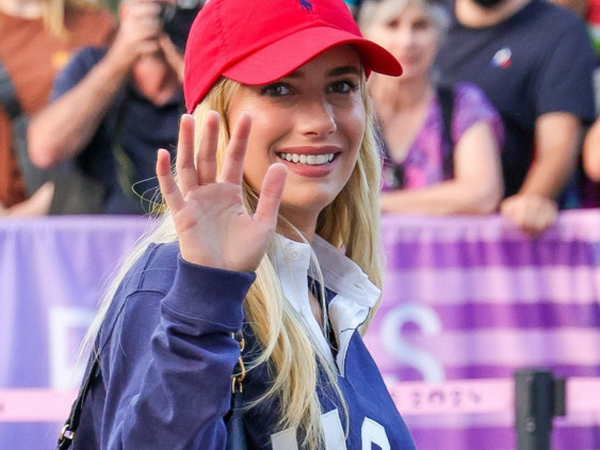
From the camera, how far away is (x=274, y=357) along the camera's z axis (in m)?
3.49

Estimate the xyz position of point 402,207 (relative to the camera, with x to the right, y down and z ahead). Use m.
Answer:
(0.42, -0.07, 9.19)

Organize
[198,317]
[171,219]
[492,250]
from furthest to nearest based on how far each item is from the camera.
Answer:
[492,250] → [171,219] → [198,317]

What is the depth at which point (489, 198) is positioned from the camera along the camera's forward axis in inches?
361

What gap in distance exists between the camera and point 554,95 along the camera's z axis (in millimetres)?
9377

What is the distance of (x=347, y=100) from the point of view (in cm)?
410

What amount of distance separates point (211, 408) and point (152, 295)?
0.37 m

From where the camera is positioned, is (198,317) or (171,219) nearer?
(198,317)

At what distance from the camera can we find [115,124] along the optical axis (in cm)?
946

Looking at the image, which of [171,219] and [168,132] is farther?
[168,132]

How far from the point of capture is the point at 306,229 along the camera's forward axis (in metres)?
4.25

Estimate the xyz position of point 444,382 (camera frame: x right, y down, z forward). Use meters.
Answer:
(0.56, 0.61, 8.74)

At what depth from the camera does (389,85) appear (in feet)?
30.9

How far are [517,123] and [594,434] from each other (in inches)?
54.8

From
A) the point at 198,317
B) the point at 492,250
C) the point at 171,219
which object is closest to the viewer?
the point at 198,317

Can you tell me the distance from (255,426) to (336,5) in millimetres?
967

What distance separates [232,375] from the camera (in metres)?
3.28

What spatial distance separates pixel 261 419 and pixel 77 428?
295 millimetres

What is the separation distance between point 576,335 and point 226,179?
5931 millimetres

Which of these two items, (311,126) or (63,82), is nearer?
(311,126)

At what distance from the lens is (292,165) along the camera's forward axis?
13.0ft

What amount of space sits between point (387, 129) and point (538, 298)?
99 cm

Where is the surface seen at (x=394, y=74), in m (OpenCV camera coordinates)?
(0.18, -0.29, 4.35)
